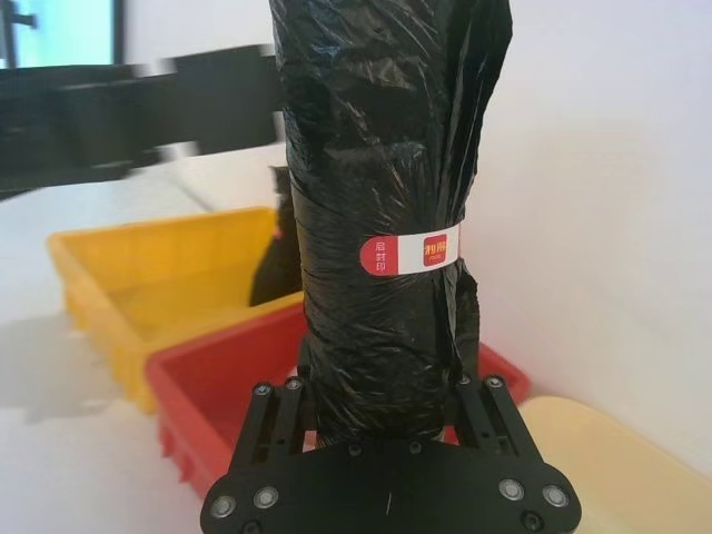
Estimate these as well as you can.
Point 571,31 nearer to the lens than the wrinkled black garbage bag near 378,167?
No.
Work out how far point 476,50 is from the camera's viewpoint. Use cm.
About 10 cm.
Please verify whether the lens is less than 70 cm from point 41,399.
Yes.
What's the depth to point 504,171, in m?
About 0.35 m.
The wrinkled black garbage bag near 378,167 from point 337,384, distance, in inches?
About 3 in.
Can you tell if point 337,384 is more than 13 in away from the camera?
No.
